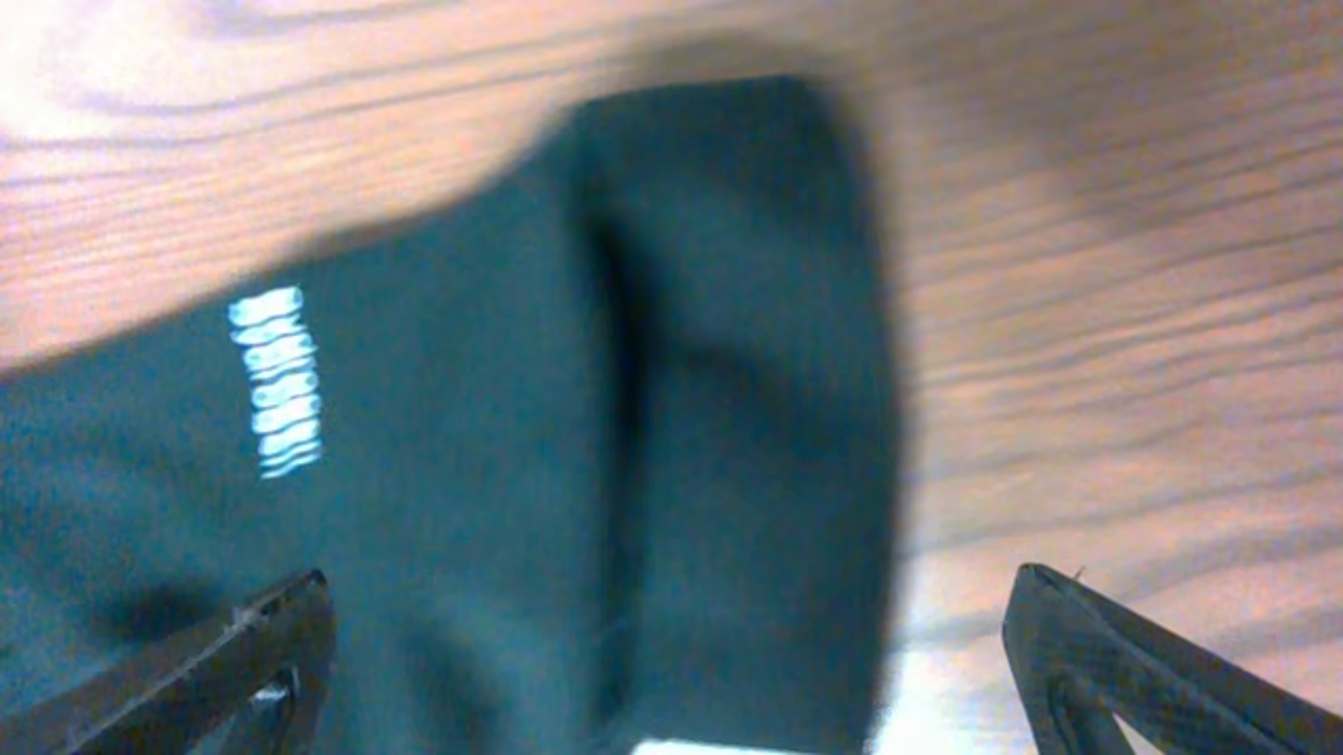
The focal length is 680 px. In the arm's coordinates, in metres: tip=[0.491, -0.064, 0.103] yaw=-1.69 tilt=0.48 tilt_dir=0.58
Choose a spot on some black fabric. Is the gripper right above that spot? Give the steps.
Black fabric: pixel (590, 500)
Going straight down, the gripper lands at: (789, 471)
Gap right in the image ≈ -0.065 m
Gap up in the image ≈ -0.014 m
Image right, in the arm's axes = (cos(yaw), sin(yaw)) = (cos(-1.69), sin(-1.69)) = (-0.119, -0.993)
Image up, in the arm's axes = (-sin(yaw), cos(yaw)) = (0.993, -0.119)
Move = gap right · image right + gap up · image up = -0.065 · (-0.119, -0.993) + (-0.014) · (0.993, -0.119) = (-0.006, 0.066) m
Target = tip + move = (0.491, -0.064) + (-0.006, 0.066) = (0.485, 0.002) m
Length of the move = √((-0.006)² + 0.066²) = 0.066 m
Lined up (within 0.02 m)? 0.066 ≥ 0.02, so no
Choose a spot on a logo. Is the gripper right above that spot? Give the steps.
Logo: pixel (273, 338)
Going straight down, the gripper lands at: (789, 471)
Gap right in the image ≈ -0.203 m
Gap up in the image ≈ 0.038 m
Image right, in the arm's axes = (cos(yaw), sin(yaw)) = (cos(-1.69), sin(-1.69)) = (-0.119, -0.993)
Image up, in the arm's axes = (-sin(yaw), cos(yaw)) = (0.993, -0.119)
Move = gap right · image right + gap up · image up = -0.203 · (-0.119, -0.993) + 0.038 · (0.993, -0.119) = (0.062, 0.197) m
Target = tip + move = (0.491, -0.064) + (0.062, 0.197) = (0.553, 0.133) m
Length of the move = √(0.062² + 0.197²) = 0.207 m
Lined up (within 0.02 m)? 0.207 ≥ 0.02, so no
